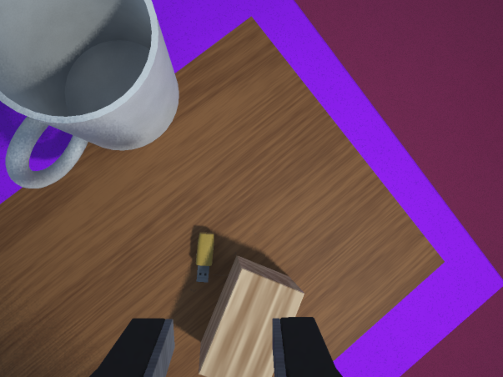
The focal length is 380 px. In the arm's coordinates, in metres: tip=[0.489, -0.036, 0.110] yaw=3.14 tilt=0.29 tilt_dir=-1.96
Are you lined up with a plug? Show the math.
Plug: pixel (204, 255)
Spot straight below the gripper: (216, 248)
Offset right in the picture ≈ -0.009 m
Offset up in the picture ≈ -0.003 m
Picture right, in the arm's axes = (cos(yaw), sin(yaw)) = (cos(3.14), sin(3.14)) = (-1.000, 0.002)
Picture up, in the arm's axes = (-sin(yaw), cos(yaw)) = (-0.002, -1.000)
Move = offset right × picture right + offset up × picture up = -0.009 × (-1.000, 0.002) + (-0.003) × (-0.002, -1.000) = (0.009, 0.003) m
Goal = tip + move = (0.489, -0.036) + (0.009, 0.003) = (0.498, -0.033) m
Length of the move = √(0.009² + 0.003²) = 0.009 m
Lined up (within 0.02 m)? 0.009 < 0.02, so yes
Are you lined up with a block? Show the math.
Block: pixel (247, 321)
Spot straight below the gripper: (216, 248)
Offset right in the picture ≈ 0.017 m
Offset up in the picture ≈ -0.037 m
Picture right, in the arm's axes = (cos(yaw), sin(yaw)) = (cos(3.14), sin(3.14)) = (-1.000, 0.002)
Picture up, in the arm's axes = (-sin(yaw), cos(yaw)) = (-0.002, -1.000)
Move = offset right × picture right + offset up × picture up = 0.017 × (-1.000, 0.002) + (-0.037) × (-0.002, -1.000) = (-0.017, 0.037) m
Goal = tip + move = (0.489, -0.036) + (-0.017, 0.037) = (0.472, 0.001) m
Length of the move = √((-0.017)² + 0.037²) = 0.041 m
Lined up (within 0.02 m)? 0.041 ≥ 0.02, so no
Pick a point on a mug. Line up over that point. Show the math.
Mug: pixel (75, 65)
Spot straight below the gripper: (216, 248)
Offset right in the picture ≈ -0.099 m
Offset up in the picture ≈ 0.132 m
Picture right, in the arm's axes = (cos(yaw), sin(yaw)) = (cos(3.14), sin(3.14)) = (-1.000, 0.002)
Picture up, in the arm's axes = (-sin(yaw), cos(yaw)) = (-0.002, -1.000)
Move = offset right × picture right + offset up × picture up = -0.099 × (-1.000, 0.002) + 0.132 × (-0.002, -1.000) = (0.099, -0.132) m
Goal = tip + move = (0.489, -0.036) + (0.099, -0.132) = (0.588, -0.168) m
Length of the move = √(0.099² + (-0.132)²) = 0.165 m
Lined up before moving (within 0.02 m)? 0.165 ≥ 0.02, so no
